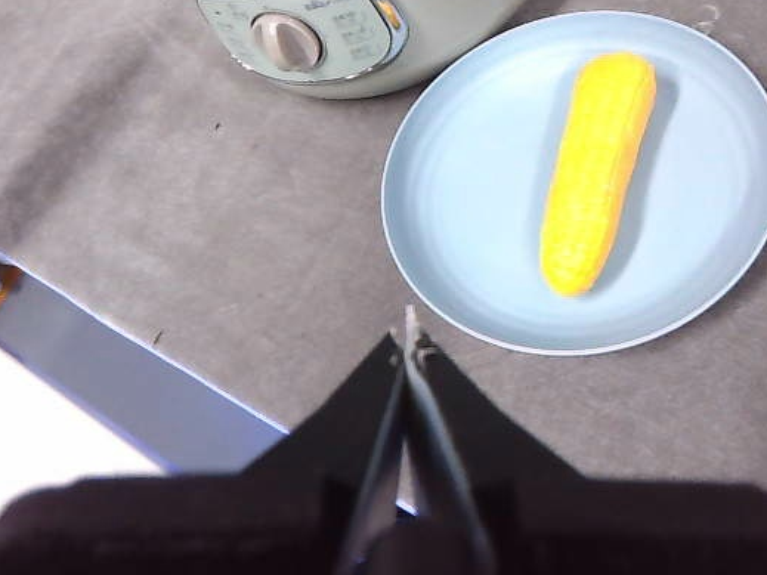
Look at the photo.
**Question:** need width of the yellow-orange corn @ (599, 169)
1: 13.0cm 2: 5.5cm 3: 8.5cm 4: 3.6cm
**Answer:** 4: 3.6cm

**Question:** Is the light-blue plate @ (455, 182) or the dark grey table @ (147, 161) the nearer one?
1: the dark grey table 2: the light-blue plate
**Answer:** 2: the light-blue plate

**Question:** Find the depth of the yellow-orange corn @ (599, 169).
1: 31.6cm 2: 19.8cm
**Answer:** 1: 31.6cm

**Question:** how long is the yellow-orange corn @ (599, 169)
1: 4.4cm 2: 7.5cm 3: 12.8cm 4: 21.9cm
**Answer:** 3: 12.8cm

